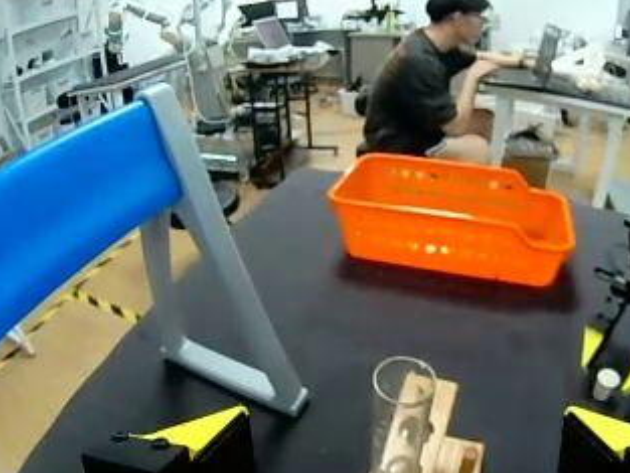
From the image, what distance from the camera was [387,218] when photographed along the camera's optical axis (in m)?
0.481

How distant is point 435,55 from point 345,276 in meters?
1.328

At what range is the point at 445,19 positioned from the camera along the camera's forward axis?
1.475 meters

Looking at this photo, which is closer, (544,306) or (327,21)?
(544,306)

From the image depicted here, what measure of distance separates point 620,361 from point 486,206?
0.958ft

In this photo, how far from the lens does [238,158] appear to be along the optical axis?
8.553 feet

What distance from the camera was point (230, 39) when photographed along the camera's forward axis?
2.895 m

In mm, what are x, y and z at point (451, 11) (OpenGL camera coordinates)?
(488, 889, -1438)

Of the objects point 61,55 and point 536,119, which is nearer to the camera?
point 536,119

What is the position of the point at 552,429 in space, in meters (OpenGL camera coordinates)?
(0.197, -0.167, -0.297)

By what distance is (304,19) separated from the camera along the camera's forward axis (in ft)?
16.544

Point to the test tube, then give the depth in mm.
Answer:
(399,431), 143 mm

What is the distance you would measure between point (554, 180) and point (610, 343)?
244.7 centimetres

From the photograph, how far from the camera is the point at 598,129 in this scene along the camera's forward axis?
3439mm

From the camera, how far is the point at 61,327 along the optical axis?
1.664 metres

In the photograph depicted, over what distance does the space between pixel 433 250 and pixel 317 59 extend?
202.4cm

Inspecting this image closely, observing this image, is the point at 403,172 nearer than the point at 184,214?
No

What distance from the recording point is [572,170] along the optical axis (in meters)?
2.564
